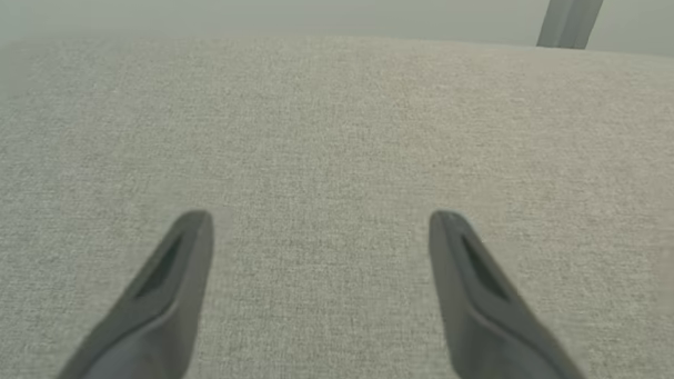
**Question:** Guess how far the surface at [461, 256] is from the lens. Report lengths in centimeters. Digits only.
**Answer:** 9

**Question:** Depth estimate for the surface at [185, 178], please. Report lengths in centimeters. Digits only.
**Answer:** 28

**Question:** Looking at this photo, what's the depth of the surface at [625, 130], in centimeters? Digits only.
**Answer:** 35

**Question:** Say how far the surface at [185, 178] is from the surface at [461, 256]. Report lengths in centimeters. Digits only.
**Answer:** 21

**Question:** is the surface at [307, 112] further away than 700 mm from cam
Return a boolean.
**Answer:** False

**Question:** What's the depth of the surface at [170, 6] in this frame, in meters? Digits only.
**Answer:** 0.75

